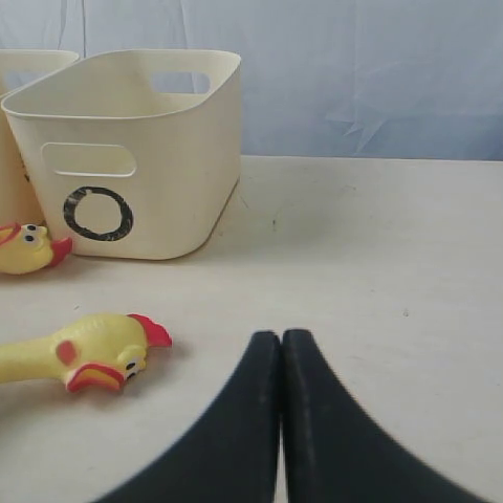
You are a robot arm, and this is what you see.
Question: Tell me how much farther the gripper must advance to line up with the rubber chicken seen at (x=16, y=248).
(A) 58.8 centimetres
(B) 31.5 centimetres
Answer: (B)

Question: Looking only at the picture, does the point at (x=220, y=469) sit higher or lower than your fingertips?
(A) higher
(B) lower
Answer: (B)

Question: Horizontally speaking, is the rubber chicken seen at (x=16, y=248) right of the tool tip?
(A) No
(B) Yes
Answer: (A)

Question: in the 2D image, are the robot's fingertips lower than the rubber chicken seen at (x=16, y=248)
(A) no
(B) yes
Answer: (B)

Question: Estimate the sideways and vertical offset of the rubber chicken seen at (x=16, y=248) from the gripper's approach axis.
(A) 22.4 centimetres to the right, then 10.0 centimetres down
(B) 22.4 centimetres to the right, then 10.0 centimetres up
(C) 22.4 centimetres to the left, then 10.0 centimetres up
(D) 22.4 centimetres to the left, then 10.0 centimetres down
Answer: (D)

